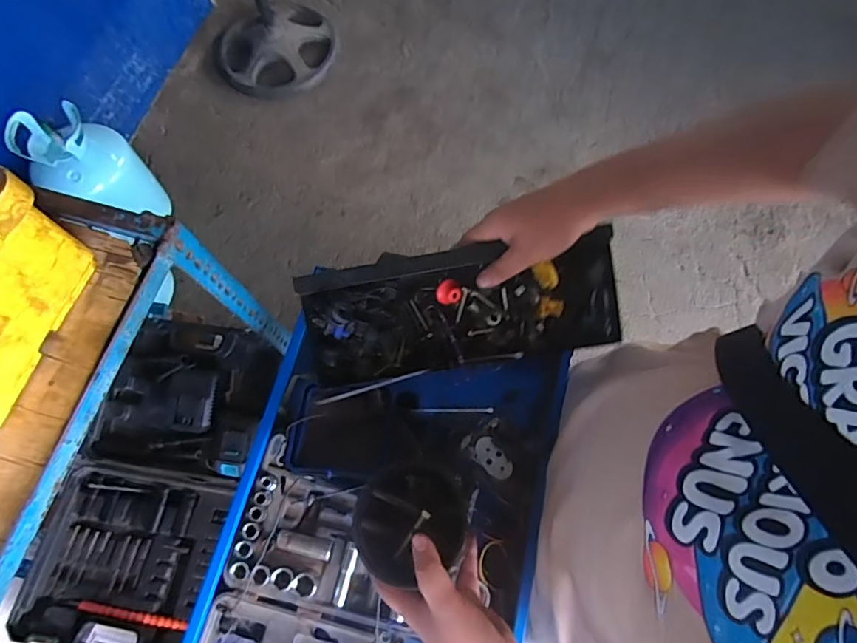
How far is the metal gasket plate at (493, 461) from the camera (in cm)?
60.3
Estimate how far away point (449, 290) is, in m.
0.491
